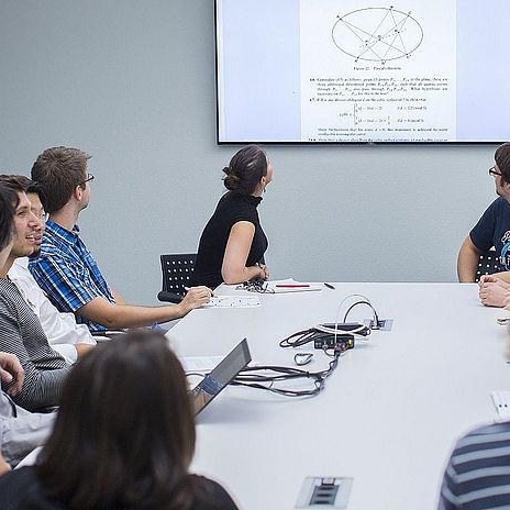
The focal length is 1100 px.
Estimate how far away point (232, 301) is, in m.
4.109
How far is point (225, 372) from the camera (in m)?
2.553
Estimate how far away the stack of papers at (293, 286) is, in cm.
443.8
